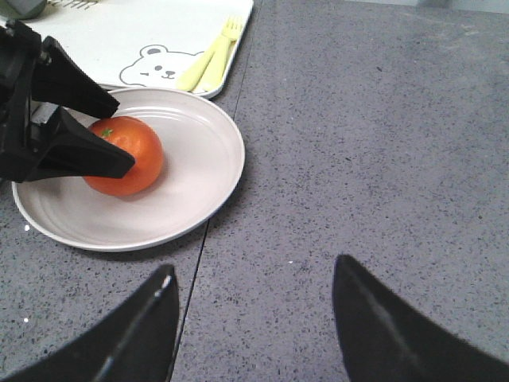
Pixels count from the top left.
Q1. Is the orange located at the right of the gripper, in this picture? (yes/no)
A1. no

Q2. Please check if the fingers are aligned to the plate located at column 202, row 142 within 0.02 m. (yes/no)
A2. no

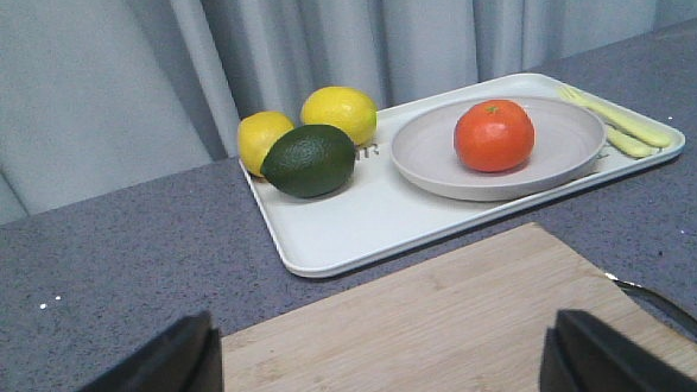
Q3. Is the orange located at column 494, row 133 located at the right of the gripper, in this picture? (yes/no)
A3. yes

